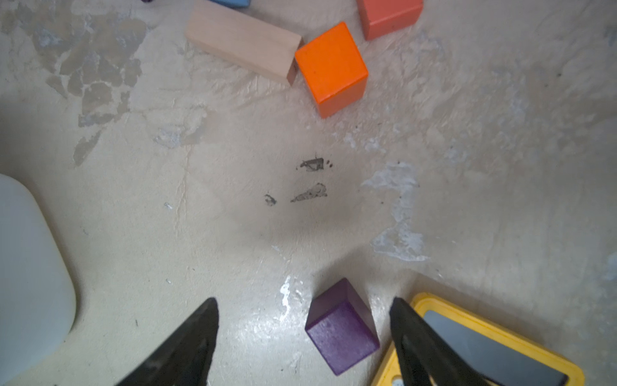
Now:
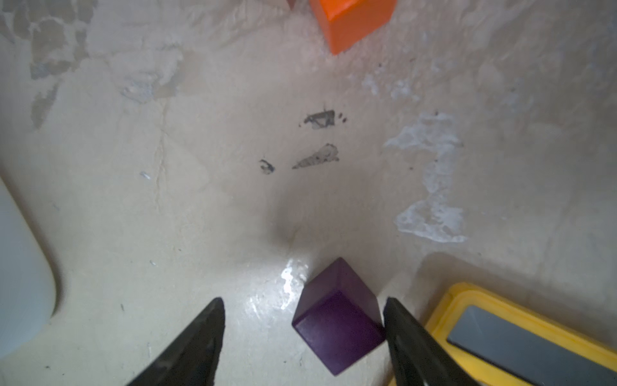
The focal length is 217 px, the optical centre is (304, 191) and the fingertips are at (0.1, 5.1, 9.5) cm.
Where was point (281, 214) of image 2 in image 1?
[281, 238]
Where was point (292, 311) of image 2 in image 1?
[289, 322]
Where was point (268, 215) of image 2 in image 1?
[270, 239]
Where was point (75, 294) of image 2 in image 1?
[93, 311]
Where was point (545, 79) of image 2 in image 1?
[472, 140]
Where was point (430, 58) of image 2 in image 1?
[392, 123]
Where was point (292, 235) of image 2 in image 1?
[289, 255]
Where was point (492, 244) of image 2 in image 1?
[446, 262]
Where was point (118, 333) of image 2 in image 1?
[130, 348]
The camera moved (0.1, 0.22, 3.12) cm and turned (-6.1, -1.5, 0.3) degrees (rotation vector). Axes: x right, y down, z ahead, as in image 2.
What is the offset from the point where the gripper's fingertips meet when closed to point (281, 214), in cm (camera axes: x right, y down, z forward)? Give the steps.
In image 1: (281, 238)
Lens distortion: small
Corrected for the turn = (281, 238) rotated by (6.1, 1.5, -0.3) degrees = (287, 214)
Shift in x = 287 - 281 = 6 px, too small to triangulate
Estimated depth ≈ 12.3 cm
Right of the camera = (x - centre x) × depth / focal length = (281 - 304) × 12.3 / 217 = -1.3 cm
Down from the camera = (y - centre y) × depth / focal length = (214 - 191) × 12.3 / 217 = 1.3 cm
Offset = (right, down, depth) - fingertips = (-1.3, 1.3, 12.3) - (0.1, 5.1, 9.5) = (-1.4, -3.8, 2.8) cm
Between the fingers? no
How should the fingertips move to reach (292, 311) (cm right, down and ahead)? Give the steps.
In image 1: (289, 322)
Lens distortion: small, but non-square pixels can throw off triangulation
Estimated depth ≈ 13.0 cm
Right of the camera ≈ -0.7 cm
Down from the camera ≈ 6.7 cm
Offset = (right, down, depth) - fingertips = (-0.7, 6.7, 13.0) - (0.1, 5.1, 9.5) = (-0.8, 1.6, 3.5) cm
Between the fingers? no
